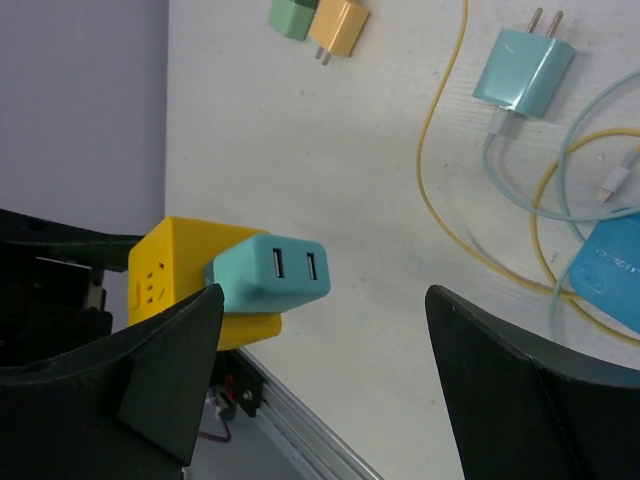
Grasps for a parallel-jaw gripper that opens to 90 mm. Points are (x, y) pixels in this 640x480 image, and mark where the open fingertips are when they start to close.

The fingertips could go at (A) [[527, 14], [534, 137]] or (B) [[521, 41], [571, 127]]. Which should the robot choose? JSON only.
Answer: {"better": "A", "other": "finger_hits_object"}

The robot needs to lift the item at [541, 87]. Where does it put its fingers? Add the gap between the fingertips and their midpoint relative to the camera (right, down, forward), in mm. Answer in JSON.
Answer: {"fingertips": [[469, 68], [602, 84]], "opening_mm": 84, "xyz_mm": [125, -106, 243]}

